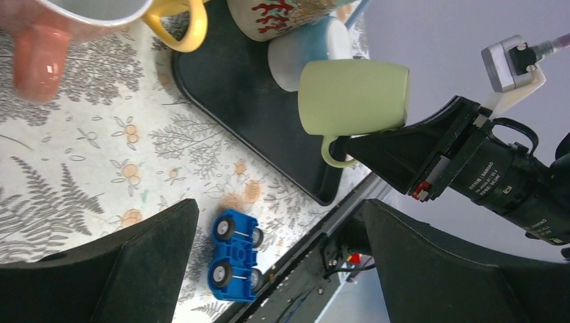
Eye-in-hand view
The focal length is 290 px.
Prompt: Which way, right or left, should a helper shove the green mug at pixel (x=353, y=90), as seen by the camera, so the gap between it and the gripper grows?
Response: Right.

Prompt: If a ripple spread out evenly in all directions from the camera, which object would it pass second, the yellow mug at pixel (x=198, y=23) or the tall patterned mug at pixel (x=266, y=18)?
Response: The tall patterned mug.

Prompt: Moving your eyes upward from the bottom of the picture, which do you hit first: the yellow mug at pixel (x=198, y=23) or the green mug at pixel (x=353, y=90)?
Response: The green mug.

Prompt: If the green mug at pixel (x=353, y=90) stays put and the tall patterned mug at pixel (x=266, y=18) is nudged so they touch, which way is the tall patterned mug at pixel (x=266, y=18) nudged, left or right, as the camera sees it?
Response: Right.

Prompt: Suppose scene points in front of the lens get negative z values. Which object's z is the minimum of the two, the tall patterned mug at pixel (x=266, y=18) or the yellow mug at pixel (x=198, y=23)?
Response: The tall patterned mug.

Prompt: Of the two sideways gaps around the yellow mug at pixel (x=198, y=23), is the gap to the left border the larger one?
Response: No.

